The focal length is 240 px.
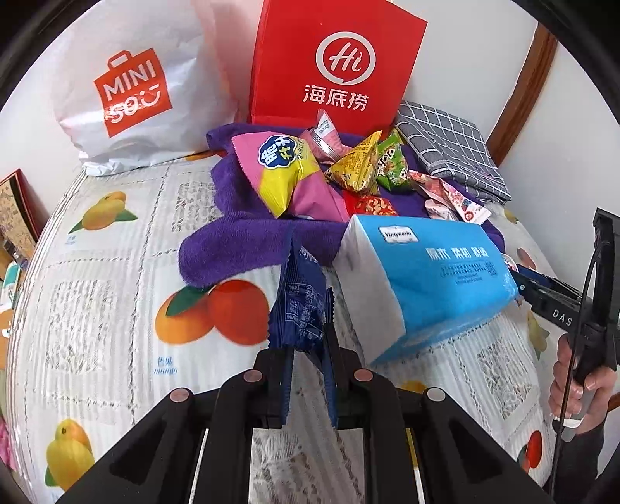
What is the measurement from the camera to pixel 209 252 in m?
0.154

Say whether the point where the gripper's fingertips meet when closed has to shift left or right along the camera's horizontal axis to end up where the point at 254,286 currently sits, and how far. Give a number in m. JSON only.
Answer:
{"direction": "left", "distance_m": 0.037}

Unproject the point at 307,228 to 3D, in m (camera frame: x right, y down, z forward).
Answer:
(0.001, -0.029, 0.168)

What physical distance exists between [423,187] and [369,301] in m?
0.219

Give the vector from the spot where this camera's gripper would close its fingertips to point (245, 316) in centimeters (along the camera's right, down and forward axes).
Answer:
(-4.0, -0.2, 2.5)

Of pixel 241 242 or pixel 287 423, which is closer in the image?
pixel 287 423

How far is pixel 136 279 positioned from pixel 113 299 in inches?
1.01

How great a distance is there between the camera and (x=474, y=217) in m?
0.224

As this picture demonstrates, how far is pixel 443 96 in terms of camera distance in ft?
1.226

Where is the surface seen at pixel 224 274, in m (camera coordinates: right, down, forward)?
(-0.059, 0.004, 0.167)

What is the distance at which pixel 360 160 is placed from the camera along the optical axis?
20.2cm

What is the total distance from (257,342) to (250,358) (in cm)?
1.1

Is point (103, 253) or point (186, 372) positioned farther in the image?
point (103, 253)

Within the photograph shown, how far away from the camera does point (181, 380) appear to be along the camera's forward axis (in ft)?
0.394

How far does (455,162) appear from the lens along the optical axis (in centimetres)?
31.7

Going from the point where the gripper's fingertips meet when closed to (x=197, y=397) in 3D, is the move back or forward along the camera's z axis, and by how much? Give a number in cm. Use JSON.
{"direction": "back", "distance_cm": 6.5}

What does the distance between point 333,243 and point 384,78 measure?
280mm

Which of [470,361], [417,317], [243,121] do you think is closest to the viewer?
[417,317]

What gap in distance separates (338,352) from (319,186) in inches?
5.91

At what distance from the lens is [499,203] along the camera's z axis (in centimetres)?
40.9

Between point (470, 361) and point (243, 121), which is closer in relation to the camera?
point (470, 361)

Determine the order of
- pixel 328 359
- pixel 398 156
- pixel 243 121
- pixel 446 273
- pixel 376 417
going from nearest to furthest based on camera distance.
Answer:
pixel 376 417 < pixel 328 359 < pixel 446 273 < pixel 398 156 < pixel 243 121

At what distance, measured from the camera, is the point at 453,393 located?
143 millimetres

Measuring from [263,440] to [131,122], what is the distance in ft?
1.079

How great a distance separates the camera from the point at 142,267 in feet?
0.522

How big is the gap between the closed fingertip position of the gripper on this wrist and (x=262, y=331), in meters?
0.037

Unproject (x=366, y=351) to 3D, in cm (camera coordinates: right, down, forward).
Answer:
(4.0, 5.4, 14.8)
